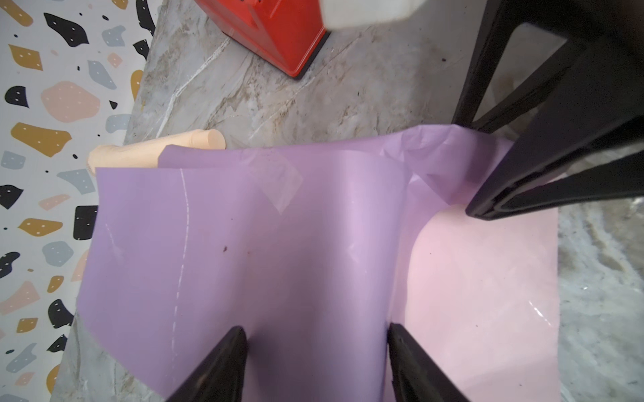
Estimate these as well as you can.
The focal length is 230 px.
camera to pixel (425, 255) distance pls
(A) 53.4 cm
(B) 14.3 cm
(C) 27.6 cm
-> (B)
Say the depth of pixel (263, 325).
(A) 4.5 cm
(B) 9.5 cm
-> (B)
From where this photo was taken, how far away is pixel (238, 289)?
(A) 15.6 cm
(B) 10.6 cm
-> (B)
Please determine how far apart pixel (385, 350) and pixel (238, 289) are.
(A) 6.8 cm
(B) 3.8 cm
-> (A)
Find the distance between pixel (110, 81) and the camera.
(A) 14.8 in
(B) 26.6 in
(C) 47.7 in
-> (A)
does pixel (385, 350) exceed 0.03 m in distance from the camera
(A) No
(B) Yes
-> (B)
